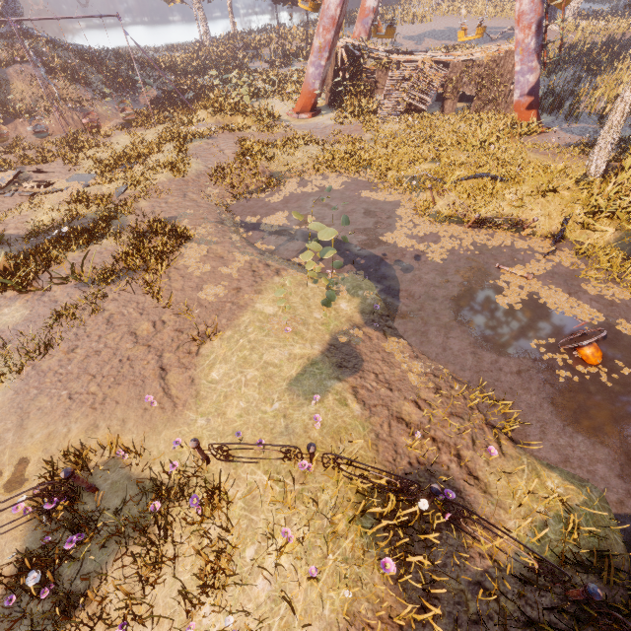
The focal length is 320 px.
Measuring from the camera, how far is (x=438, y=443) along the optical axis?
640 cm

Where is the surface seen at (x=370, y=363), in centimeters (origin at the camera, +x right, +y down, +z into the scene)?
(137, 120, 791)

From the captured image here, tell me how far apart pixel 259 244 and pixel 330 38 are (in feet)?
58.1

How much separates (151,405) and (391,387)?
5.33m

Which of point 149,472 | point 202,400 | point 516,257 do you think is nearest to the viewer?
point 149,472

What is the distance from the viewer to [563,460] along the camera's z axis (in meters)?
6.29

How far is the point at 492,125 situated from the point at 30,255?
23.4 meters

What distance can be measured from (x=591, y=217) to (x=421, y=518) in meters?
12.7

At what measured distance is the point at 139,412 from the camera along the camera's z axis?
22.2 ft

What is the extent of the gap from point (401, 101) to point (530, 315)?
19.1 m

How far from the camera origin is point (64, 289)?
32.2 feet

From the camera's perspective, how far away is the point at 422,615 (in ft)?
12.8

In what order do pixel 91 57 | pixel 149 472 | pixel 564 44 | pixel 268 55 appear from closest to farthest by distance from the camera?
pixel 149 472
pixel 91 57
pixel 564 44
pixel 268 55

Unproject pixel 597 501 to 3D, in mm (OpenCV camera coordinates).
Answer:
(5061, 3330, 5652)

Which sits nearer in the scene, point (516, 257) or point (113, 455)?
point (113, 455)

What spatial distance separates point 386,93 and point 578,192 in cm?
1587

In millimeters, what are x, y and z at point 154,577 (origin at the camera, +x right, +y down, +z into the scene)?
(-2445, 3970, 4785)

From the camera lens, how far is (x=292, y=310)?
9062 mm

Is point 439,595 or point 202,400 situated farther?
point 202,400

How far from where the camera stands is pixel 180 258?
1082 centimetres

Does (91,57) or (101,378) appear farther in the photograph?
(91,57)

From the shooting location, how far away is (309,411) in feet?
21.7

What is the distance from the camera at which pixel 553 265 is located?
10.8 m
